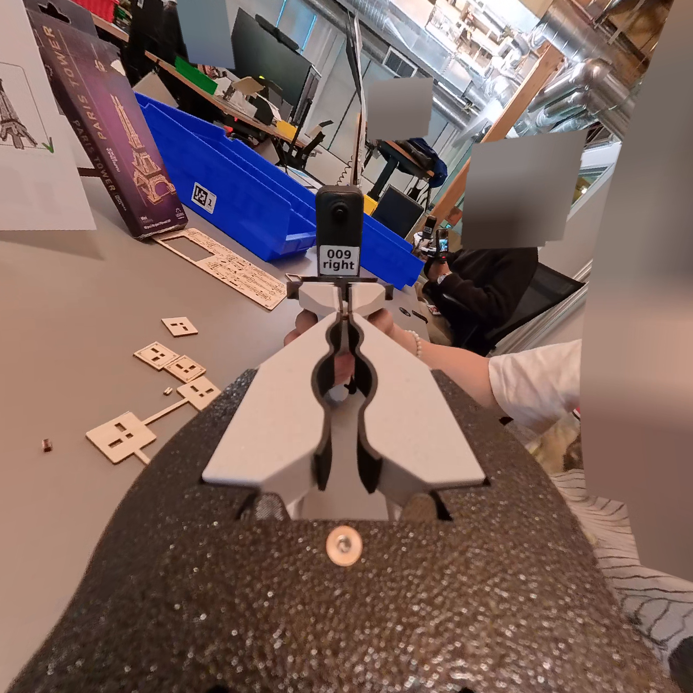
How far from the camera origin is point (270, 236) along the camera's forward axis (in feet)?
1.49

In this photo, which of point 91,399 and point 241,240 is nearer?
point 91,399

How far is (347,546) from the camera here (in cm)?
5.2

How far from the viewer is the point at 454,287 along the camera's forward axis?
3.623 feet

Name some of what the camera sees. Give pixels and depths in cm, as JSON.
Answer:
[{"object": "seated person", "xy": [487, 285], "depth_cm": 110.6}, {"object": "paper sheet", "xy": [34, 168], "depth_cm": 22.6}, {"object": "purple model box", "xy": [112, 131], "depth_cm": 30.4}, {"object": "grey table", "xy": [94, 300], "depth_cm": 24.1}, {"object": "punched wooden sheet", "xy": [225, 264], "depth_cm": 39.8}]

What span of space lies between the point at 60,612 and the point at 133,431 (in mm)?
85

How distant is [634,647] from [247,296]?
38.2cm

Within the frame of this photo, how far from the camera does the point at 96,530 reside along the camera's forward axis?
142 mm

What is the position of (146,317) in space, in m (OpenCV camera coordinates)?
(-0.177, -0.026, 0.257)

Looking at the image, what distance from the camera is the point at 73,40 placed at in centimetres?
27.3

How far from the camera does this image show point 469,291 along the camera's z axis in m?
1.08

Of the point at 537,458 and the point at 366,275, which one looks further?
the point at 366,275

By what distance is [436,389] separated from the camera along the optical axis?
89 mm

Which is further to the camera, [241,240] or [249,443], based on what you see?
[241,240]

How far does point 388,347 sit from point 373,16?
23.152 feet

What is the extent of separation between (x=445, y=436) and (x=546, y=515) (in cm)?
2.4

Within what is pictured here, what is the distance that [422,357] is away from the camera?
15.99 inches

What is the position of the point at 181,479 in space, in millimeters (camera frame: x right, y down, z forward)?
(-36, 29, 64)
